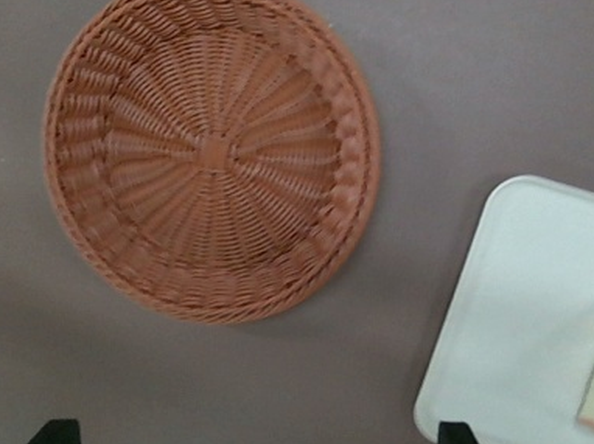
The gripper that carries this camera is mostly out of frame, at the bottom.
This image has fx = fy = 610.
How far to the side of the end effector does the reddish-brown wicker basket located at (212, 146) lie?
About 2.9 in left.

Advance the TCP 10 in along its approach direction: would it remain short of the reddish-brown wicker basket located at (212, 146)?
yes

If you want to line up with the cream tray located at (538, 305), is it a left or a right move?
Right, that's it.

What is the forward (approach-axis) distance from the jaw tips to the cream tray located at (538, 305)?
Something like 14.8 in.

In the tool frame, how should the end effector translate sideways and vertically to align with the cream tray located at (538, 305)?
Shift 8.8 in right and 3.0 in down.

